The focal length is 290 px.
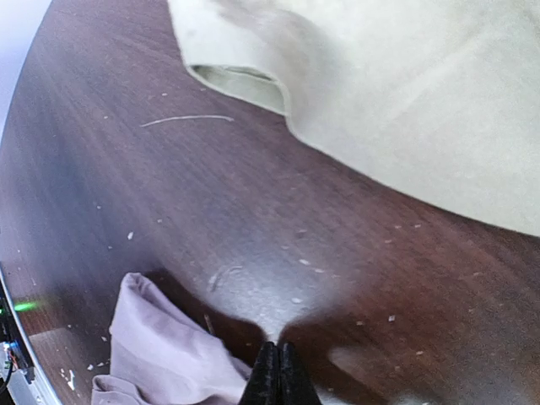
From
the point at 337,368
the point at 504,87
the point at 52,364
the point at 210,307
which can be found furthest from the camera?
the point at 52,364

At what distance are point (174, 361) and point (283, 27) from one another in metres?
0.126

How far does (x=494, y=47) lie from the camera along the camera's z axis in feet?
0.201

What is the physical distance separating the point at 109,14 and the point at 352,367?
25.0 centimetres

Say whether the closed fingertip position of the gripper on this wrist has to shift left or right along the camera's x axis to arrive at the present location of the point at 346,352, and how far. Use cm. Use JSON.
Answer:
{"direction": "right", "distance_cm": 2.3}

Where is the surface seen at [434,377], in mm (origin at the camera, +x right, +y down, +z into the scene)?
(53, 58, 72)

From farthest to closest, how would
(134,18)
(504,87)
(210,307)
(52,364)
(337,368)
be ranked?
1. (52,364)
2. (134,18)
3. (210,307)
4. (337,368)
5. (504,87)

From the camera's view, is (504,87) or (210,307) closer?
(504,87)

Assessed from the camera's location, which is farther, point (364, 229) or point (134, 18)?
point (134, 18)

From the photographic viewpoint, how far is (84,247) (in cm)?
15.2

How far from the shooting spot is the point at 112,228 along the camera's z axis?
0.137m

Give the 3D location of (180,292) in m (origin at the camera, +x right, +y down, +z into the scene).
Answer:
(-0.040, 0.040, 0.115)

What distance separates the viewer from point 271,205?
0.097m

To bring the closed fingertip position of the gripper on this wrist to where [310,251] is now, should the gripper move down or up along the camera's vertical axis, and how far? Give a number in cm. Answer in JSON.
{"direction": "up", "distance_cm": 3.8}

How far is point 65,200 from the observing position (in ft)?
0.540

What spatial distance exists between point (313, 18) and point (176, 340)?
0.416 ft

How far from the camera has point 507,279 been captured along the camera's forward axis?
0.064m

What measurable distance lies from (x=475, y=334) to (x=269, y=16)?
0.125 metres

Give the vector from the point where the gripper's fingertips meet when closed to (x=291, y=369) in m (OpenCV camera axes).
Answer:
(0.003, -0.007, -0.020)

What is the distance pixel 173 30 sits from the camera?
12.1cm

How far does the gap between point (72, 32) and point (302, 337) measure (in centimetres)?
28.8

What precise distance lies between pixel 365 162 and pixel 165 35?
0.392 feet

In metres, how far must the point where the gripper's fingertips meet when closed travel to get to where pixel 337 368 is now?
0.021

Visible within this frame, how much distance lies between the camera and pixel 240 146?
0.103 metres

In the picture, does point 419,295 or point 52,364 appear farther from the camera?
point 52,364

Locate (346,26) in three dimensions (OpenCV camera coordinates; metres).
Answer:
(0.024, -0.058, 0.081)

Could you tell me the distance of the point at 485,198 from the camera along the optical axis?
2.51 inches
